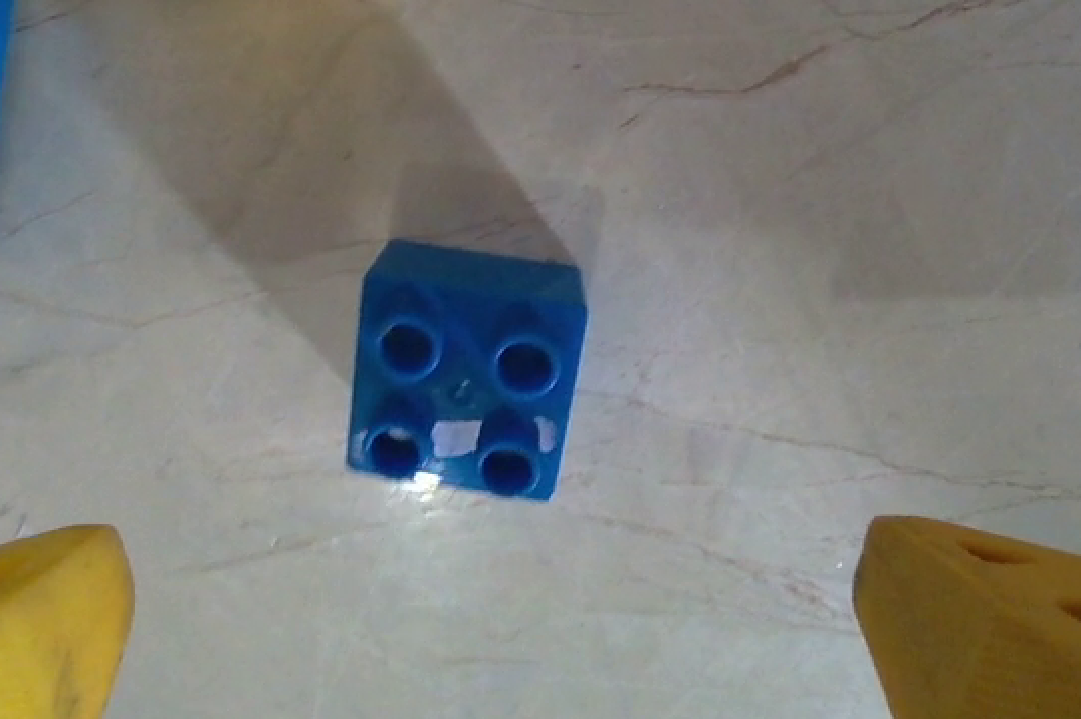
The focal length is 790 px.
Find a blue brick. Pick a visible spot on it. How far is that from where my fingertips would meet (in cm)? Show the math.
Where the fingertips would meet: at (491, 565), depth ≈ 9.3 cm
Blue brick: at (469, 356), depth ≈ 10.9 cm
Ahead = object depth - fingertip depth = 10.9 - 9.3 = 1.6 cm
Right of the fingertips ≈ -0.3 cm
Down from the fingertips ≈ -2.3 cm
Distance = √(ahead² + right² + down²) = √(1.6² + (-0.3)² + (-2.3)²) = 2.8 cm
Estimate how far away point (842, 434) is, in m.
0.131
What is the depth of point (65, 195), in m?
0.129
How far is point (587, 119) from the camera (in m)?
0.119
